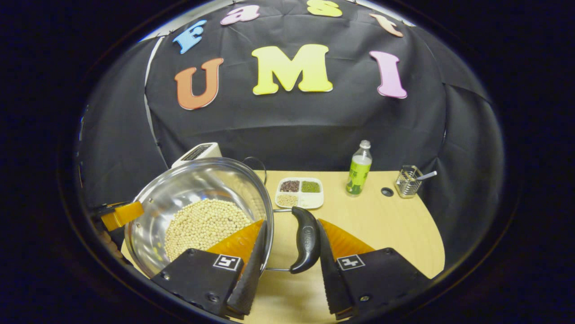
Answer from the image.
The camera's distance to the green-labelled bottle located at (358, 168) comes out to 39.5 centimeters.
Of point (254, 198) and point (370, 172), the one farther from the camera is point (370, 172).
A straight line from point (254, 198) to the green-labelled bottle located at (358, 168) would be 33.0 centimeters long.
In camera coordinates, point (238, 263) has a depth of 6.2 centimeters.
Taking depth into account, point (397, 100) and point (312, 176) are 59.8 centimeters apart.
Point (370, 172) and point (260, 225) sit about 59.3 centimeters from each other.
